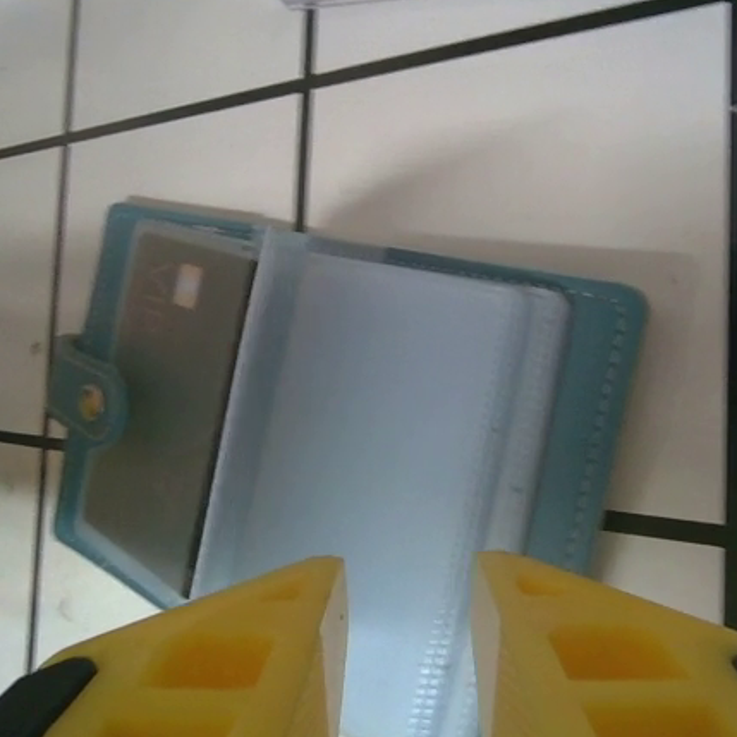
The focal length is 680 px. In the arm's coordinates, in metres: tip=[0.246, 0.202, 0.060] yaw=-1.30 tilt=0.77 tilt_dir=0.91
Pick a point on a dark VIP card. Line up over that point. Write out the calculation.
Dark VIP card: pixel (186, 289)
Going straight down, the gripper lands at: (510, 547)
Offset right in the picture ≈ -0.087 m
Offset up in the picture ≈ 0.058 m
Picture right, in the arm's axes = (cos(yaw), sin(yaw)) = (cos(-1.30), sin(-1.30)) = (0.267, -0.964)
Picture up, in the arm's axes = (-sin(yaw), cos(yaw)) = (0.964, 0.267)
Move = offset right · picture right + offset up · picture up = -0.087 · (0.267, -0.964) + 0.058 · (0.964, 0.267) = (0.033, 0.099) m
Target = tip + move = (0.246, 0.202) + (0.033, 0.099) = (0.279, 0.301) m
Distance to move = √(0.033² + 0.099²) = 0.104 m
Lined up before moving (within 0.02 m)? 0.104 ≥ 0.02, so no
